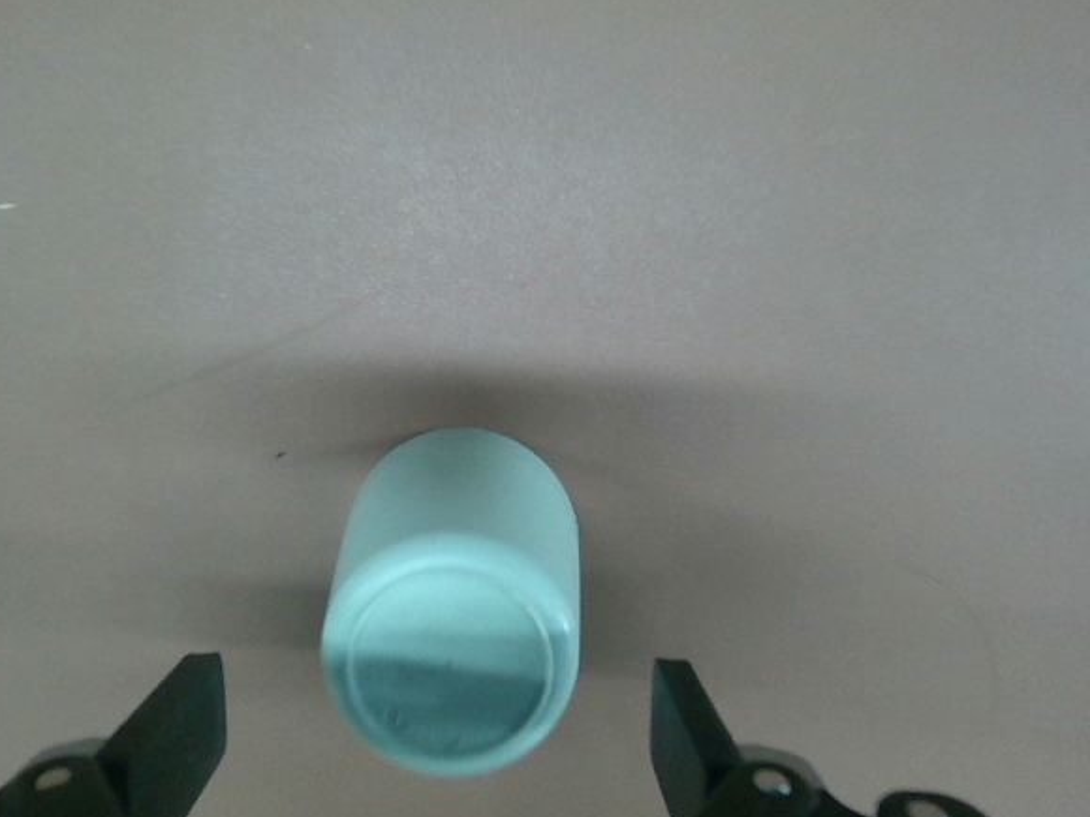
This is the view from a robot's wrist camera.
How wide is the mint-green cup from the gripper's point of view?
a. 5.3 centimeters
b. 1.0 centimeters
c. 3.0 centimeters
d. 1.7 centimeters
a.

Please report the distance between the lens and the mint-green cup.
a. 15.0 centimeters
b. 55.5 centimeters
c. 28.8 centimeters
a.

